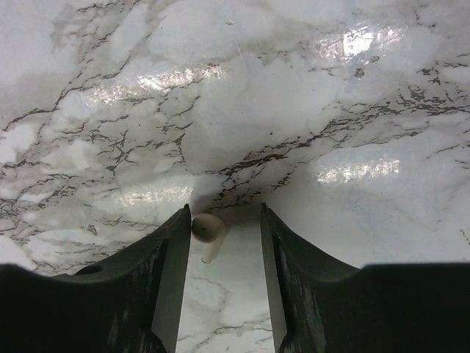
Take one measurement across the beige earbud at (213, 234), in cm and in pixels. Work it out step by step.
Real size ≈ 1.5 cm
Opposite edges: (199, 240), (226, 230)
Apparent size = √((226 − 199)² + (240 − 230)²) = 29 px
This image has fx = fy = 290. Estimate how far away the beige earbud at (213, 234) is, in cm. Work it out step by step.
Depth = focal length × real size ÷ apparent size = 290 × 1.5 ÷ 29 = 15.0 cm
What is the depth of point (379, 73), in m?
0.12
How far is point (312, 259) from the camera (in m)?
0.08
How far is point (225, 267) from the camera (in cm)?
16.7
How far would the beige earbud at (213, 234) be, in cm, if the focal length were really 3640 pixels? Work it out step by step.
Depth = focal length × real size ÷ apparent size = 3640 × 1.5 ÷ 29 = 188.3 cm
